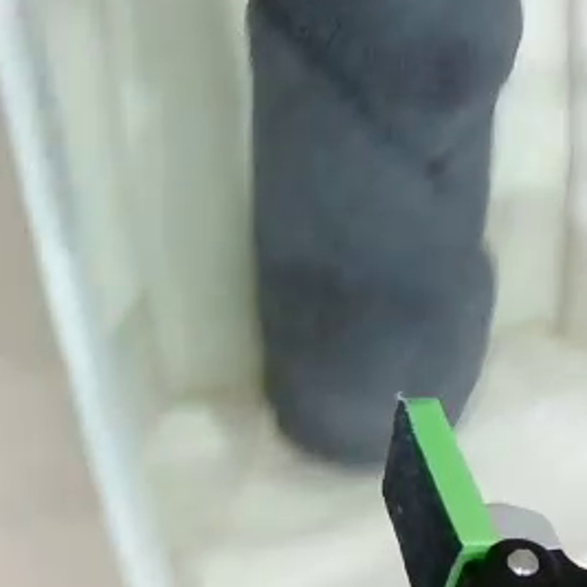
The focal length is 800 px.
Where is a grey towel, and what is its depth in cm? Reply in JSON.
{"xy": [383, 128], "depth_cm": 20.9}
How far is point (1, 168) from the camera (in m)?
0.280
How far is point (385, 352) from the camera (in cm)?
23.2
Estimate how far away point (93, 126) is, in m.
0.260
